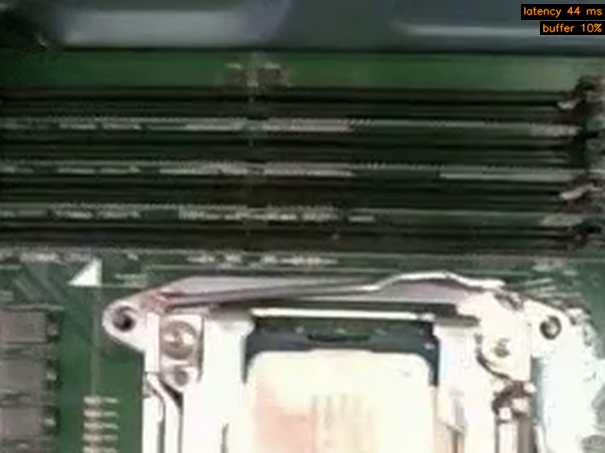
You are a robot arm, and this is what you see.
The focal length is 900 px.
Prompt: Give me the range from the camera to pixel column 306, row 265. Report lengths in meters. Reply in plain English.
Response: The range from the camera to pixel column 306, row 265 is 0.202 m.

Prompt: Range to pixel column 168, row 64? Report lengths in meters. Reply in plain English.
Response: The distance between the lens and pixel column 168, row 64 is 0.210 m.

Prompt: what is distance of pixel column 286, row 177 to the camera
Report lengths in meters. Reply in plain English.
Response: The camera depth at pixel column 286, row 177 is 0.205 m.

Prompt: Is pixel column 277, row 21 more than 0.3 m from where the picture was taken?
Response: No

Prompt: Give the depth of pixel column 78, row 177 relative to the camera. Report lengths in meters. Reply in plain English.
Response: In camera coordinates, pixel column 78, row 177 has a depth of 0.200 m.

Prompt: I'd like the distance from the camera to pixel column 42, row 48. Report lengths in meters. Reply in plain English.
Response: From the lens, pixel column 42, row 48 is about 0.208 m away.

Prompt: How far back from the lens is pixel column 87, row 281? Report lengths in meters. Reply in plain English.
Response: Pixel column 87, row 281 has a depth from the camera of 0.198 m.

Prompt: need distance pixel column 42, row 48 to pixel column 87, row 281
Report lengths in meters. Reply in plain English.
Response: Going straight from pixel column 42, row 48 to pixel column 87, row 281 covers 0.056 m.

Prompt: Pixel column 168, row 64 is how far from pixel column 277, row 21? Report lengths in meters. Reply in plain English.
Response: The Euclidean distance from pixel column 277, row 21 to pixel column 168, row 64 measures 0.026 m.

